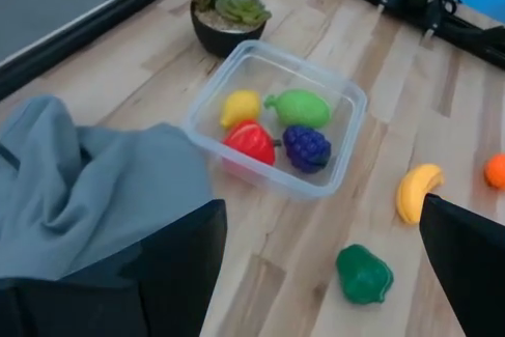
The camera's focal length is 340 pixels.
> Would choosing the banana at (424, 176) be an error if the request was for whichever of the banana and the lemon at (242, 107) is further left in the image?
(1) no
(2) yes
2
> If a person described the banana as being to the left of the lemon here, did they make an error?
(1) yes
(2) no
1
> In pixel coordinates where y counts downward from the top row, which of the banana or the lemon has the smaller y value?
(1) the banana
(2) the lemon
2
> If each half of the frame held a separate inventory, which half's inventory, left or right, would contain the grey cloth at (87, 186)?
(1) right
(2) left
2
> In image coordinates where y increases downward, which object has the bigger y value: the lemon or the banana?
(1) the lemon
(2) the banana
2
